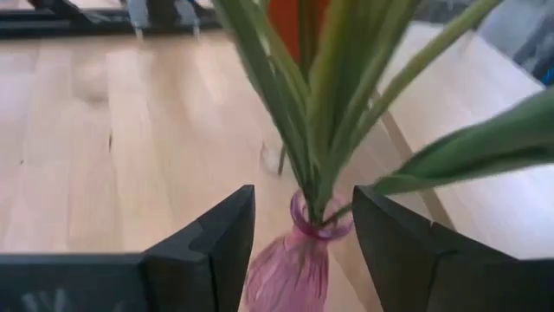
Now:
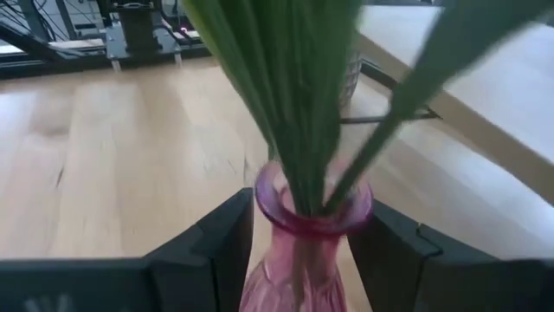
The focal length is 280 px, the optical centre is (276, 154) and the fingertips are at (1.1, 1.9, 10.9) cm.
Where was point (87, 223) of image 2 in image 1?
[141, 185]
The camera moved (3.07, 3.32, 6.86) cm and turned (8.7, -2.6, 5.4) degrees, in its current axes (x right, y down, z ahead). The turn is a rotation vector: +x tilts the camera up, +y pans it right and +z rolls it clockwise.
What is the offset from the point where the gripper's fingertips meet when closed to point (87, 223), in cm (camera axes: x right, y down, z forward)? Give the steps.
In image 1: (141, 185)
Lens distortion: small
Without the rotation = (141, 185) rotated by (-8.7, 2.6, -5.4) degrees = (158, 240)
Parallax in x = 158 - 87 = 71 px
Pixels from centre = 158 - 276 = -118 px
Depth = (focal length * move right - pixels from centre * move ahead) / parallax = (280 * 3.07 - (-118) * 6.86) / 71 = (859.6 - (-809.48)) / 71 = 1669.08 / 71 = 23.5 cm
Right of the camera = (x - centre x) * depth / focal length = (87 - 276) * 23.5 / 280 = -15.9 cm
Down from the camera = (y - centre y) * depth / focal length = (223 - 154) * 23.5 / 280 = 5.8 cm
Offset = (right, down, depth) - fingertips = (-15.9, 5.8, 23.5) - (1.1, 1.9, 10.9) = (-17.0, 3.9, 12.6) cm
Is that point where the fingertips would close? no
